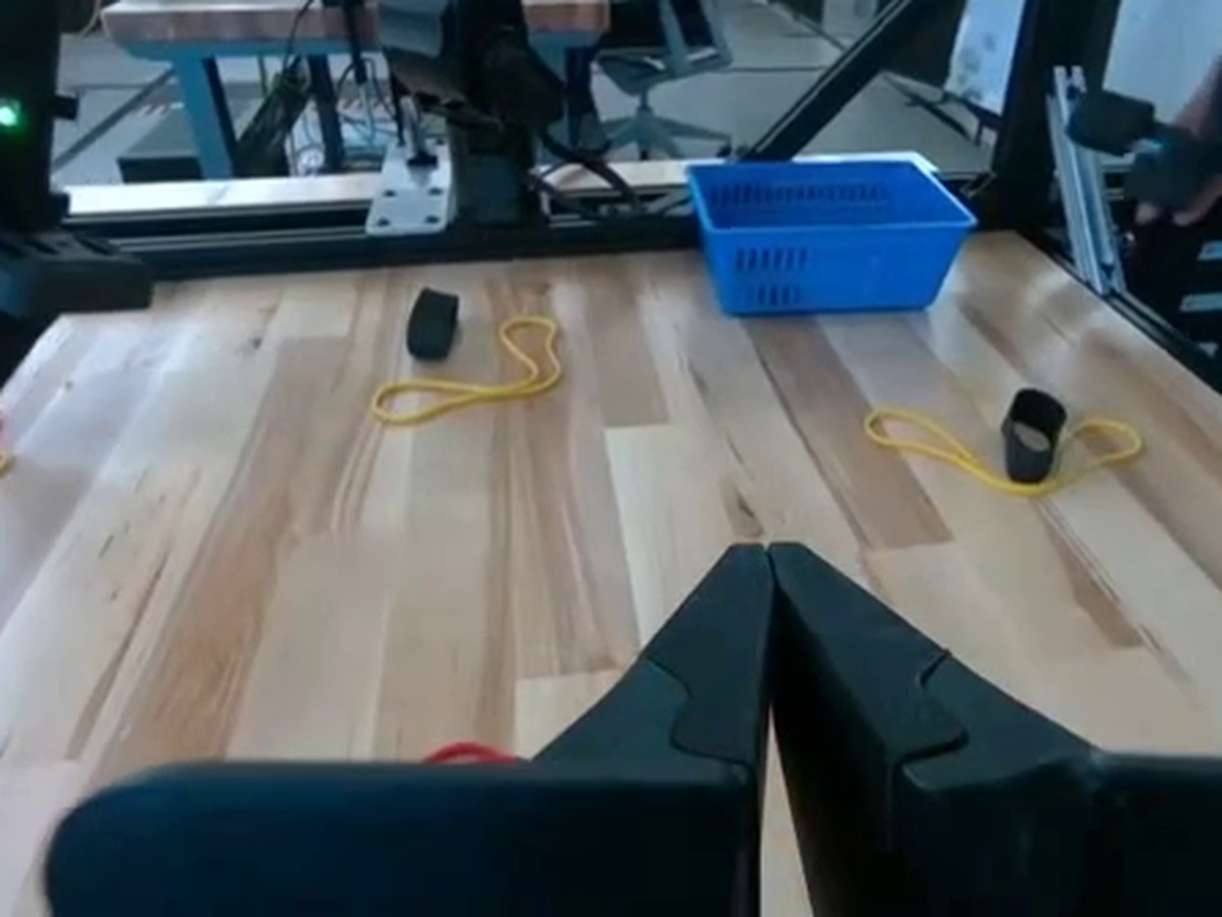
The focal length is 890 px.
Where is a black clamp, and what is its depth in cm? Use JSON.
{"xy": [1035, 421], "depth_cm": 40.6}
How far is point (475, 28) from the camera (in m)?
0.485
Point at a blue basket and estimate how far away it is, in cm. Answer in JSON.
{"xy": [836, 233], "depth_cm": 47.9}
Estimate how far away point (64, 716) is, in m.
0.279
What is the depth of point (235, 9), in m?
1.363
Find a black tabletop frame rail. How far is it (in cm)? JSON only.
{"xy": [200, 244], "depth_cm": 54.0}
